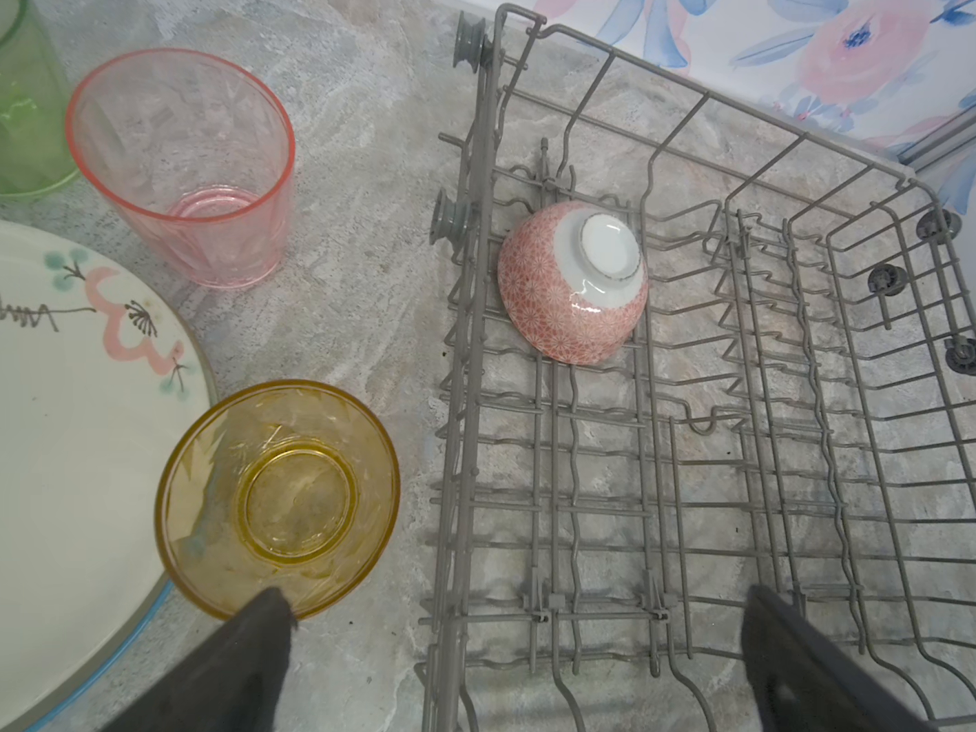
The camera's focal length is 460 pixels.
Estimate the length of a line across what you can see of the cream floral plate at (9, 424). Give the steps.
Real size ≈ 18.2 cm
Opposite edges: (40, 230), (40, 703)
Size in the image = 703 - 230 = 473 px
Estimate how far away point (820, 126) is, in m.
0.61
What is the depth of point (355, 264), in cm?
30.5
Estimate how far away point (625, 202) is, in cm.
41.6
